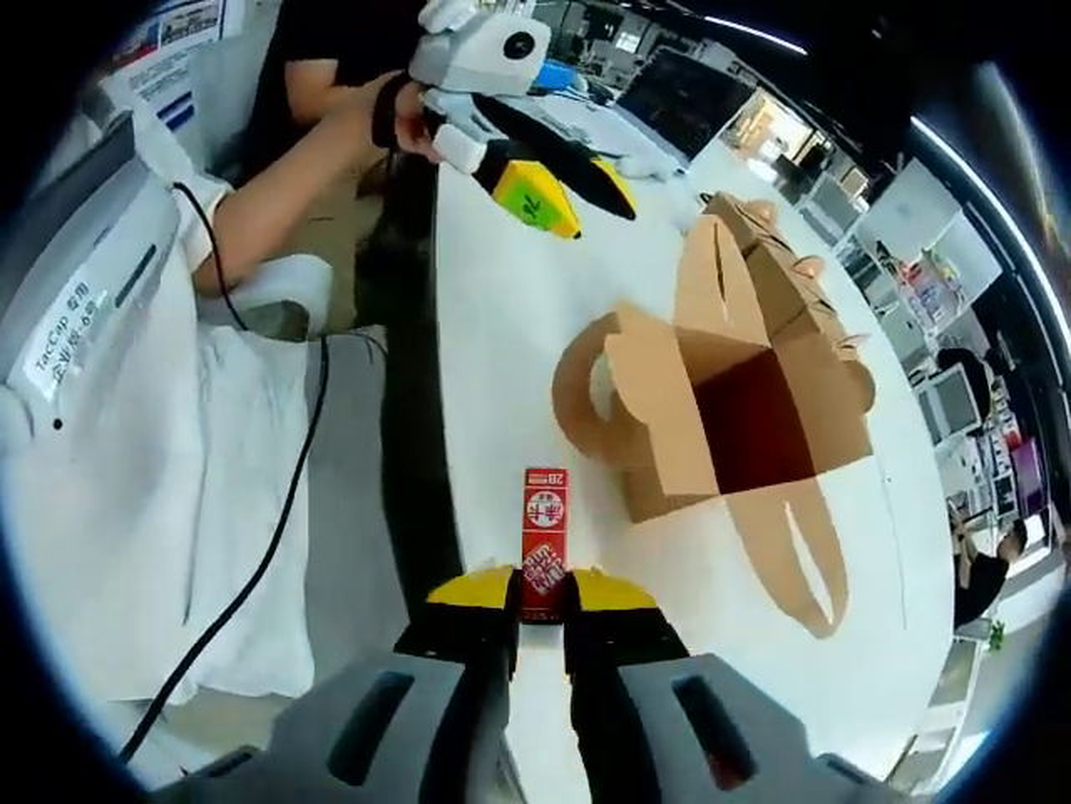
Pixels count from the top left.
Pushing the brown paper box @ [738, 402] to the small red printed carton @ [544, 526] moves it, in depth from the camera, closer
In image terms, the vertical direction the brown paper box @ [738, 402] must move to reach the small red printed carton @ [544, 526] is down.
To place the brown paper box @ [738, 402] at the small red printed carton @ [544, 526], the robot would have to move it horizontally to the left in the image.
